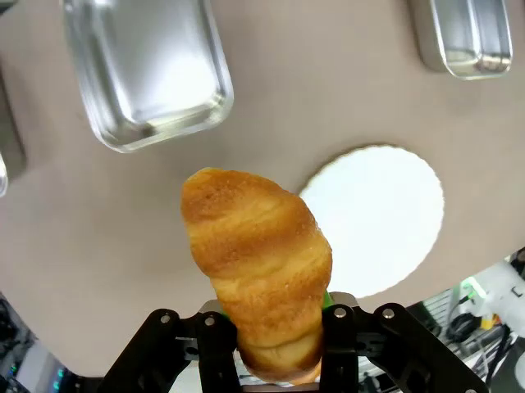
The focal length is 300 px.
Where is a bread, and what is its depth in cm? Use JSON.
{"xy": [261, 249], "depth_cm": 10.2}
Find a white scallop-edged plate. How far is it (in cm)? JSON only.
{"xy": [376, 202], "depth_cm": 35.2}
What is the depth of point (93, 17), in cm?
22.0
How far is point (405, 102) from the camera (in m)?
0.312
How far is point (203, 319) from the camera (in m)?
0.111
